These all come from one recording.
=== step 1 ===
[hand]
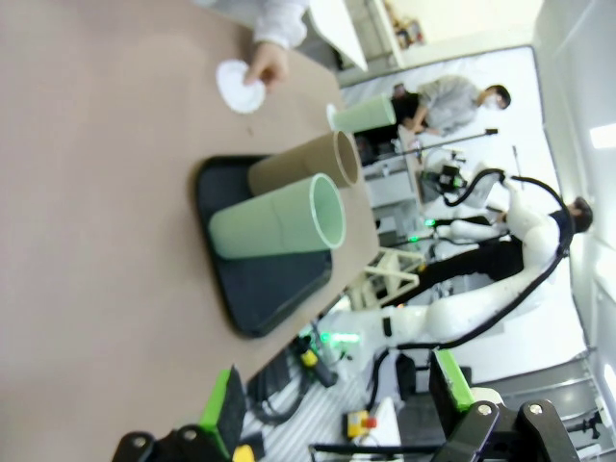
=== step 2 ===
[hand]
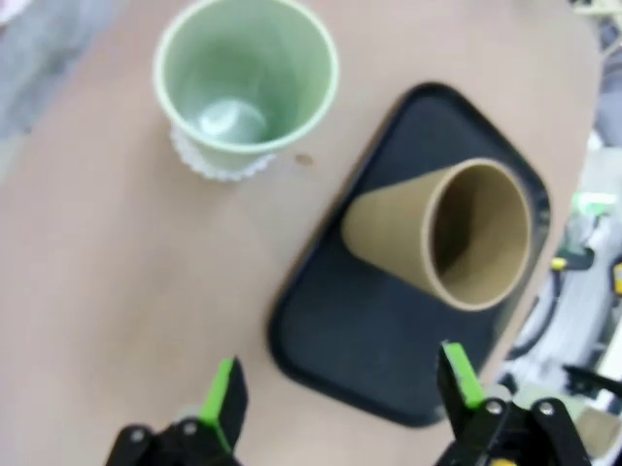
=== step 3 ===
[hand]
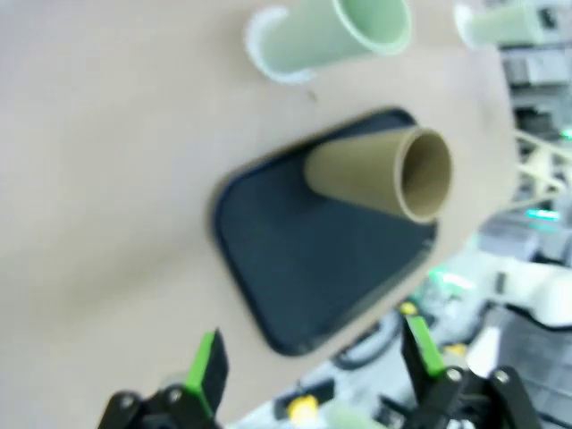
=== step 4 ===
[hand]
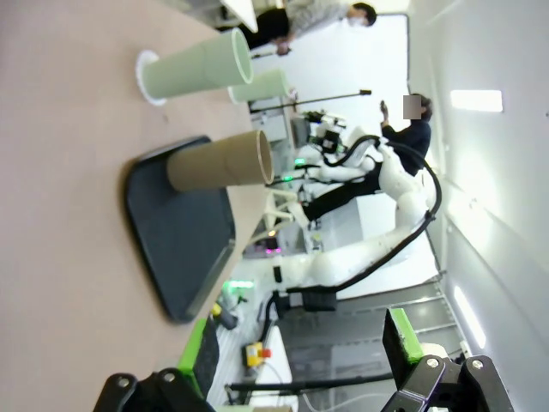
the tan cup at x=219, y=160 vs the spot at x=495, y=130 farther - the spot at x=495, y=130
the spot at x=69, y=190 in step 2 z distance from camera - 257 millimetres
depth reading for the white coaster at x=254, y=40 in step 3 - 330 millimetres
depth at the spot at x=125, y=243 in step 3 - 300 millimetres
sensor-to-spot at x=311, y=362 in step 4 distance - 3481 millimetres
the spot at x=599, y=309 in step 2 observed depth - 693 millimetres
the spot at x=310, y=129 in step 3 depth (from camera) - 384 millimetres
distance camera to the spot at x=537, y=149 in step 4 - 1631 millimetres
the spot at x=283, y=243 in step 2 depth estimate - 313 millimetres
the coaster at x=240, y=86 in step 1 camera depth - 562 millimetres
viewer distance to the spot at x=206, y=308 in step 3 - 355 millimetres
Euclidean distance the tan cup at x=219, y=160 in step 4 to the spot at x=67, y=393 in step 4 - 366 millimetres
